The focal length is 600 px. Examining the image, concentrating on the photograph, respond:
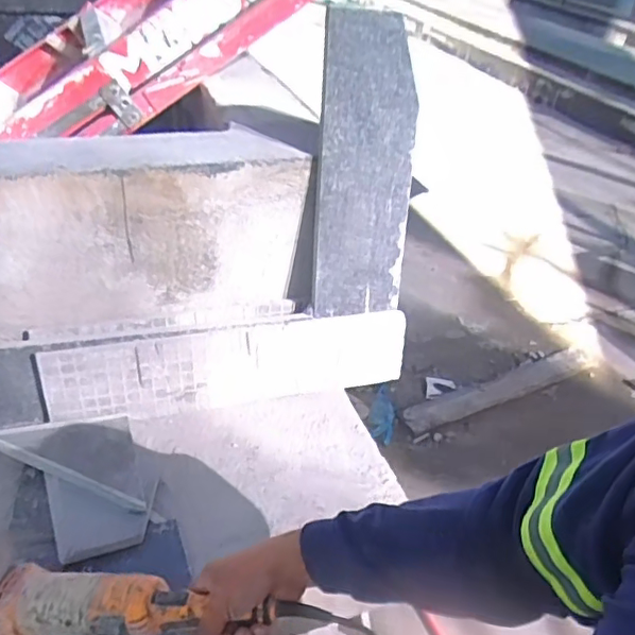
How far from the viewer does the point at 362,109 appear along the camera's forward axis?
2.938 feet

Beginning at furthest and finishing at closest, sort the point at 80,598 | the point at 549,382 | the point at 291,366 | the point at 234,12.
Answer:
the point at 549,382
the point at 234,12
the point at 291,366
the point at 80,598

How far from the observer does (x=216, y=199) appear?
0.905 m

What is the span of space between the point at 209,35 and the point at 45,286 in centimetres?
60.9

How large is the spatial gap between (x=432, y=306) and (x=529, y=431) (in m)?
0.708

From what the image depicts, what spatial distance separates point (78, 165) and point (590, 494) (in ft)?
2.493

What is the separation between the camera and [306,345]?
103.0 centimetres

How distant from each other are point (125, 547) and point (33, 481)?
188mm

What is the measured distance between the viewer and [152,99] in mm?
1192

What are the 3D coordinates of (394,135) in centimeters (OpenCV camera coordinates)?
(11.7, -27.6, 92.2)

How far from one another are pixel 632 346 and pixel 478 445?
1.000 m

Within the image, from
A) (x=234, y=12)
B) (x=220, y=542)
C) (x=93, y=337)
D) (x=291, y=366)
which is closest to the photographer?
(x=220, y=542)

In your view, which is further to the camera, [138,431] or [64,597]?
[138,431]

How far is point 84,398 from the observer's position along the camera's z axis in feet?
3.050

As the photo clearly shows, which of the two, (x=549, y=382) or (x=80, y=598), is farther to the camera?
(x=549, y=382)

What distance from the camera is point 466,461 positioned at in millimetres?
1941

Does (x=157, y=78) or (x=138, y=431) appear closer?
(x=138, y=431)

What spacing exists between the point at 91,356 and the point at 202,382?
176mm

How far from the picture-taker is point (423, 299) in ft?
8.584

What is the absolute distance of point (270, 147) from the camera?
0.928 metres

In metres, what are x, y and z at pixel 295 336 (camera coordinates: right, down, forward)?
(-0.037, 0.032, 1.018)

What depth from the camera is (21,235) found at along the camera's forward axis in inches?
33.27

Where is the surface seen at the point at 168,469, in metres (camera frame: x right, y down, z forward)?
(-0.224, 0.230, 0.895)
